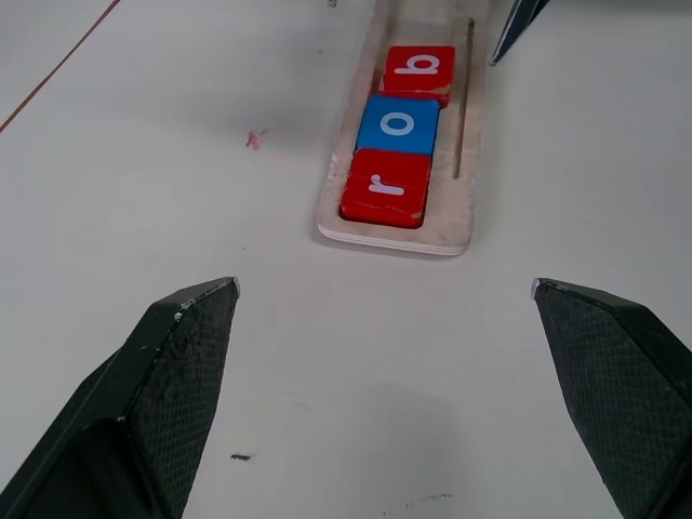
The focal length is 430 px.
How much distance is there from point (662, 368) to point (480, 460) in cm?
7.3

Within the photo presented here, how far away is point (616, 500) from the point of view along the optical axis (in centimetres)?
7.2

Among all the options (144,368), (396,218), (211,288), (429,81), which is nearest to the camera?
(144,368)

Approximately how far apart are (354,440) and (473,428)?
3.6 cm

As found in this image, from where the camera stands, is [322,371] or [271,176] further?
[271,176]

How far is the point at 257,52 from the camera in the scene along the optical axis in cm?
20.8

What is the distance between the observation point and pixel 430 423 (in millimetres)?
128

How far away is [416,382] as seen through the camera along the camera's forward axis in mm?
134

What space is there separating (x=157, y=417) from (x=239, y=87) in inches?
6.77

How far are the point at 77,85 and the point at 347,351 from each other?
7.37 inches

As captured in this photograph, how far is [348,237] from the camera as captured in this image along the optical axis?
0.16 meters

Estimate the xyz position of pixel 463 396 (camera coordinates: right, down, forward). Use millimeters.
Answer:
(36, 42, 131)

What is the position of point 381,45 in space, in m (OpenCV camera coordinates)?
(0.017, -0.105, 0.205)

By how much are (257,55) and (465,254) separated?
0.14 m

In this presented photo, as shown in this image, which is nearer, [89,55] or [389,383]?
[389,383]

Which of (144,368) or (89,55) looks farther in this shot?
(89,55)

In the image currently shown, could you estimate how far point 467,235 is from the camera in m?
0.15

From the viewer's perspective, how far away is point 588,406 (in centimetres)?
8.0

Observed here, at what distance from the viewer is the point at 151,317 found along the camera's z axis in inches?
2.85

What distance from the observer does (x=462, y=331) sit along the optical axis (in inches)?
5.57

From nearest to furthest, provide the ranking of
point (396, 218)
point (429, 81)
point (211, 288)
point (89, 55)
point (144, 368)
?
point (144, 368) < point (211, 288) < point (396, 218) < point (429, 81) < point (89, 55)

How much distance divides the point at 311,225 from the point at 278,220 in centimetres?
1.3

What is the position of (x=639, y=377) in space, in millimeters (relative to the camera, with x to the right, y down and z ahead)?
(46, 18, 66)
